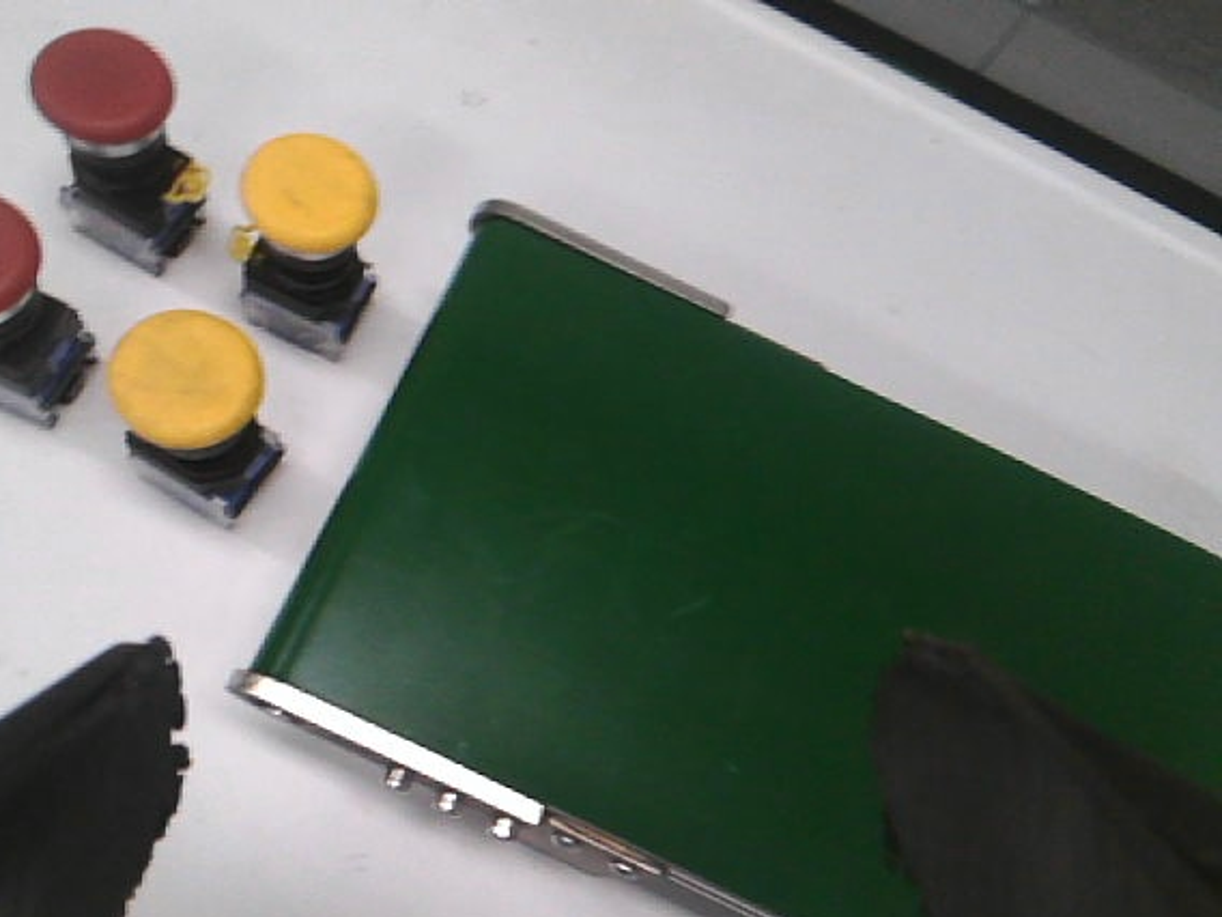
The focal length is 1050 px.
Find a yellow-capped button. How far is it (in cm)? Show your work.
Position in the image: (310, 203)
Edges: (242, 193), (377, 193)
Apparent size = 377 - 242 = 135 px
True size ≈ 3.7 cm
Depth = focal length × true size / apparent size = 1050 × 3.7 / 135 = 28.8 cm
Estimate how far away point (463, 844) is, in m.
0.315
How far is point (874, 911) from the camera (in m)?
0.263
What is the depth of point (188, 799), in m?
0.303
